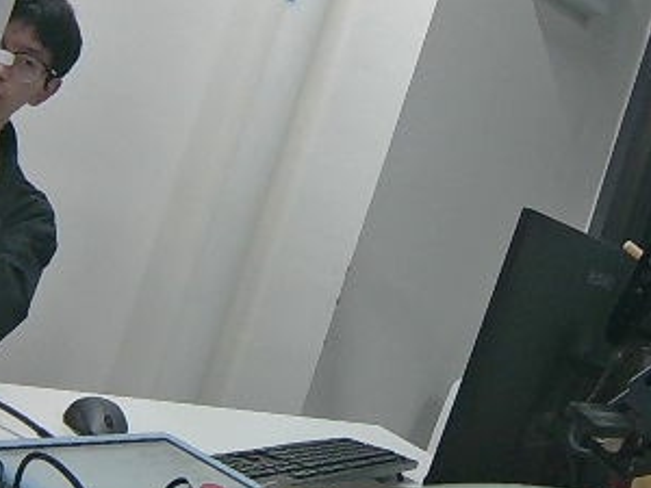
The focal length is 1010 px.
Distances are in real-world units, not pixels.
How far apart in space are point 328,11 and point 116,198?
75.2cm

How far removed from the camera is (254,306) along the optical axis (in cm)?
270.3

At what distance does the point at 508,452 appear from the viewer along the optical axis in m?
1.176

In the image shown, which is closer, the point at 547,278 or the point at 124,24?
the point at 547,278

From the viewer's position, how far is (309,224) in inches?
103.62

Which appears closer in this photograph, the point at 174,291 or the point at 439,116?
the point at 439,116

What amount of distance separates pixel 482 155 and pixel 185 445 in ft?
5.353

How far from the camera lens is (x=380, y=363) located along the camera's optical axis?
8.822 feet

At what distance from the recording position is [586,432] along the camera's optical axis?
2.097 feet

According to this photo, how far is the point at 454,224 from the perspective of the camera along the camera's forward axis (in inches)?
107.86

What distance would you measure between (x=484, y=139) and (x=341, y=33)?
1.594ft

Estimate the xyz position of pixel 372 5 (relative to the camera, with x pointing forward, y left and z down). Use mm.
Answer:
(2626, -122, -629)

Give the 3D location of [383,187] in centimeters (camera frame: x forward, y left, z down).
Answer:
(253.6, -14.5, -14.2)

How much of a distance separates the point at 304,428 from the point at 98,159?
1195 mm

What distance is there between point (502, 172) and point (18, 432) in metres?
1.819

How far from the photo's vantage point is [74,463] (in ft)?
3.751

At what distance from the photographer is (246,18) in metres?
2.798

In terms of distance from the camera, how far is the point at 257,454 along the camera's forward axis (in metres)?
1.422

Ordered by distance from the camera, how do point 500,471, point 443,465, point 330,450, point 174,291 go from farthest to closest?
point 174,291
point 330,450
point 500,471
point 443,465

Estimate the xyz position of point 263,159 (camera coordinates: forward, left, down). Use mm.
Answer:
(2686, 163, -225)

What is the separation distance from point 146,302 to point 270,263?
0.393 metres

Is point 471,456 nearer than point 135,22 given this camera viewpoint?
Yes

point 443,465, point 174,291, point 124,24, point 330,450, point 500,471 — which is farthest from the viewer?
point 174,291
